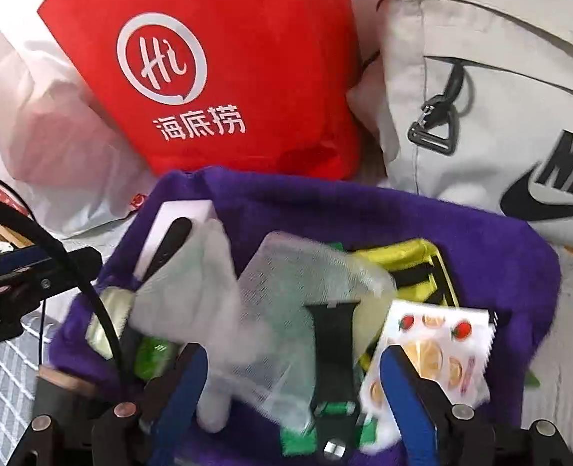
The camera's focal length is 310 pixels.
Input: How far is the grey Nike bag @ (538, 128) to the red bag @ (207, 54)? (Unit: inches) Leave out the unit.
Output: 8.5
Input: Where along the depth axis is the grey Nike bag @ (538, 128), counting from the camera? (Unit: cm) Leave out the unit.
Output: 13.5
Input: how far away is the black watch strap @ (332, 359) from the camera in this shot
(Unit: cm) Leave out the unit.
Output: 15.6
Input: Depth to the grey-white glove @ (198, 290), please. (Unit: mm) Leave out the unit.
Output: 185
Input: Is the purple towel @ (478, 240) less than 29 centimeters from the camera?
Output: yes
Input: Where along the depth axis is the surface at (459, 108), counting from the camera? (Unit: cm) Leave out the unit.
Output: 16.2
